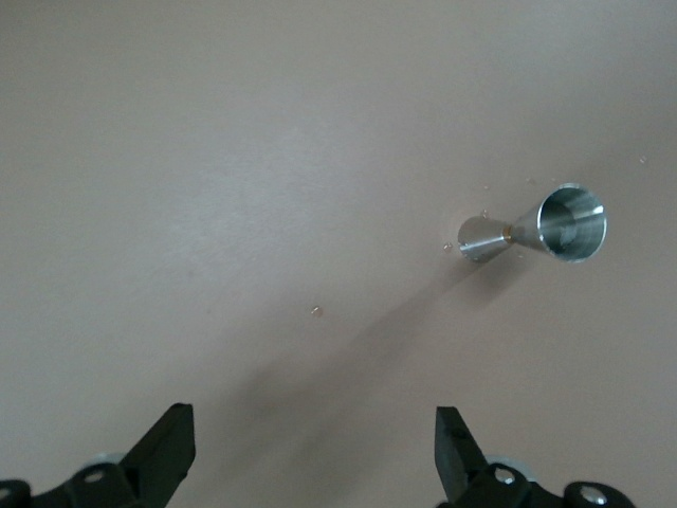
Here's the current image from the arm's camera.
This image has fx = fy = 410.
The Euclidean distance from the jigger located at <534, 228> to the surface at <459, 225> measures 10.6 cm.
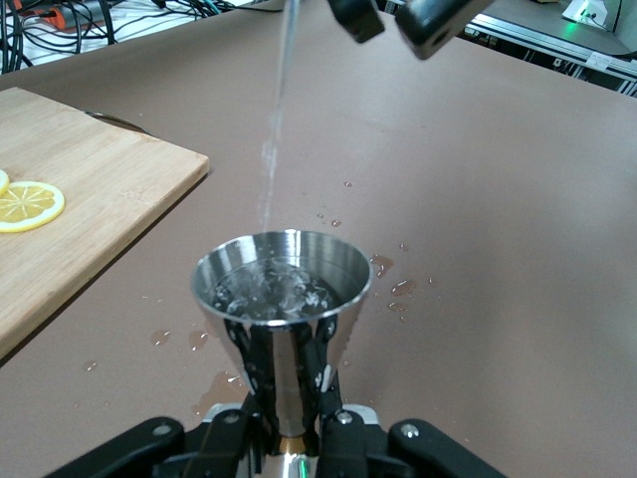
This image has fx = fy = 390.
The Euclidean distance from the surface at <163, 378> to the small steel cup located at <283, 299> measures 17.5 cm.
